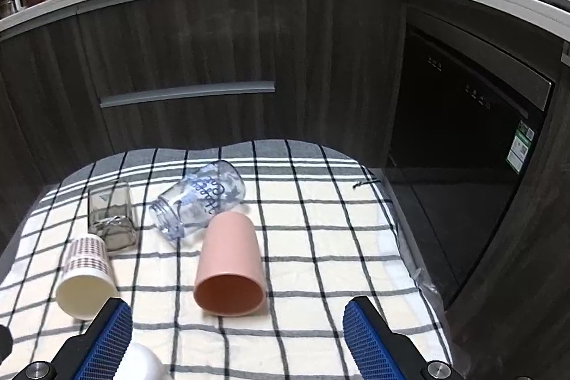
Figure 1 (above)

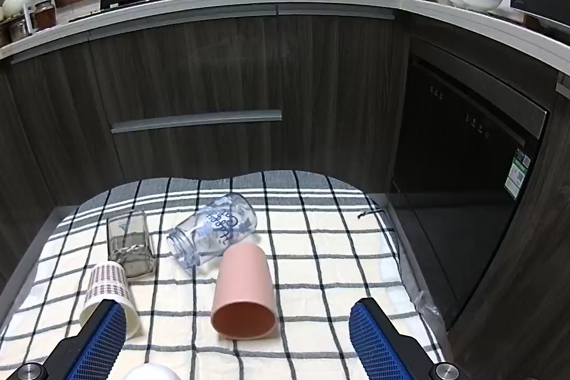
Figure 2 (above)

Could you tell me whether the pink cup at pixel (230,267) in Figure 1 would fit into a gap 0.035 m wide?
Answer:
No
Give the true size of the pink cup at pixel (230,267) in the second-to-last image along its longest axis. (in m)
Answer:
0.121 m
